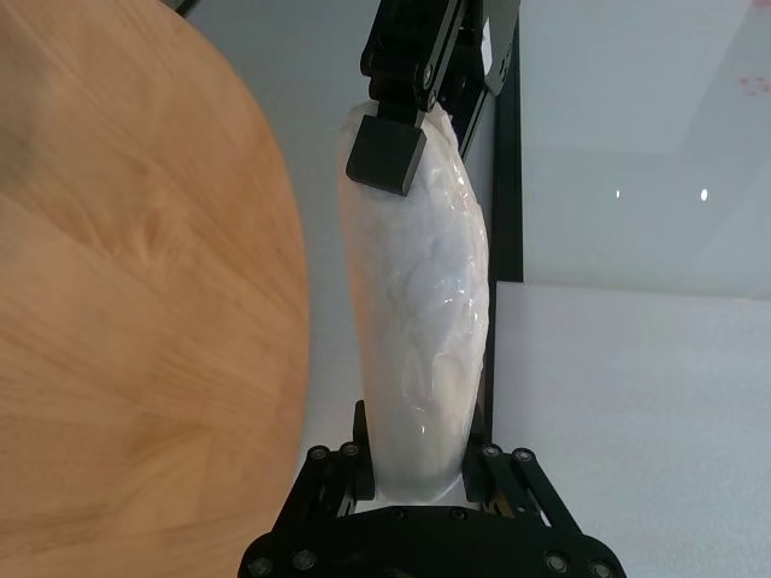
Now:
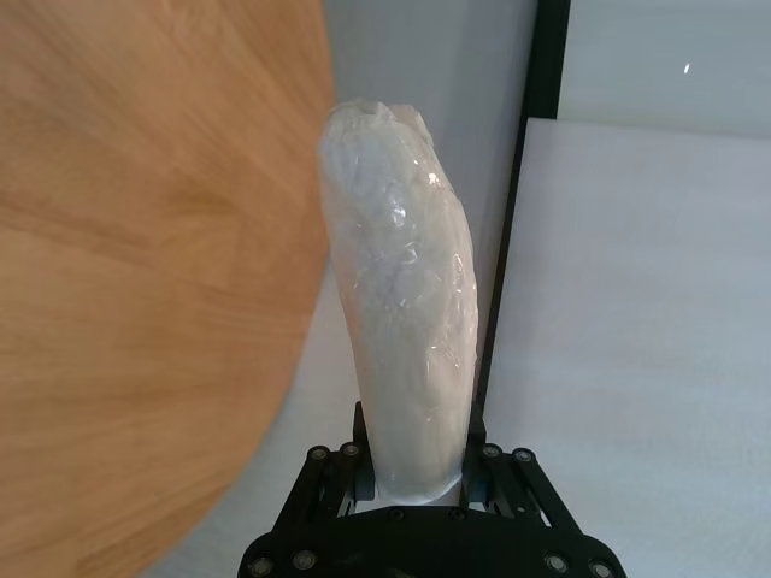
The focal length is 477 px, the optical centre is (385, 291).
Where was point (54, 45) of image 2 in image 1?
[17, 338]
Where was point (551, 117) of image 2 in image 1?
[518, 280]
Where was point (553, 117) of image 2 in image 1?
[520, 280]
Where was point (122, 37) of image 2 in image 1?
[94, 302]
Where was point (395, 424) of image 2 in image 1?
moved
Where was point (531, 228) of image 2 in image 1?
[513, 397]
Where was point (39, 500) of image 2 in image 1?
out of view
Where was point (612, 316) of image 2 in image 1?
[608, 493]
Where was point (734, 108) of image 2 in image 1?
[683, 268]
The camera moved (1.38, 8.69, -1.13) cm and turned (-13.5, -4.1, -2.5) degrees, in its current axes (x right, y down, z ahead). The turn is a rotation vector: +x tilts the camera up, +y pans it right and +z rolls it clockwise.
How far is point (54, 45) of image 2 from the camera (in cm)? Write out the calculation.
Match in image 1: (17, 338)
Lens distortion: small
Corrected for the turn = (17, 338) rotated by (13.5, 4.1, 2.5) degrees = (67, 211)
Parallax in y = 211 - 45 = 166 px
Pixels from centre = 211 - 291 = -80 px
Depth = (focal length * move down - pixels from centre * move ahead) / parallax = (477 * 8.69 - (-80) * (-1.13)) / 166 = (4145.13 - 90.4) / 166 = 4054.73 / 166 = 24.4 cm
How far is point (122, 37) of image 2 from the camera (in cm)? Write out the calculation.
Match in image 1: (94, 302)
Lens distortion: small
Corrected for the turn = (94, 302) rotated by (13.5, 4.1, 2.5) degrees = (135, 178)
Parallax in y = 178 - 37 = 141 px
Pixels from centre = 178 - 291 = -113 px
Depth = (focal length * move down - pixels from centre * move ahead) / parallax = (477 * 8.69 - (-113) * (-1.13)) / 141 = (4145.13 - 127.69) / 141 = 4017.44 / 141 = 28.5 cm
